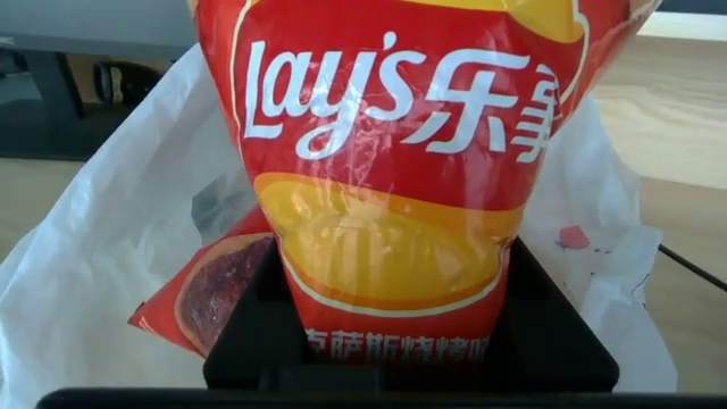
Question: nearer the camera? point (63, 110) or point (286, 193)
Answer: Point (286, 193)

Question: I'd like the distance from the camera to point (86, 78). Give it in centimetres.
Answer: 55.8 centimetres

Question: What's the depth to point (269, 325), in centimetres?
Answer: 7.4 centimetres

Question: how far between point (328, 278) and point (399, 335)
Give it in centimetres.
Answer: 1.7 centimetres

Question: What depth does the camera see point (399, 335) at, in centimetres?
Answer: 7.0 centimetres

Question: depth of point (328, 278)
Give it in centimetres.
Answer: 6.7 centimetres

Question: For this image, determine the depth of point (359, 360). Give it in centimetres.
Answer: 7.2 centimetres

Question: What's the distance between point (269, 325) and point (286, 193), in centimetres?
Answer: 2.7 centimetres

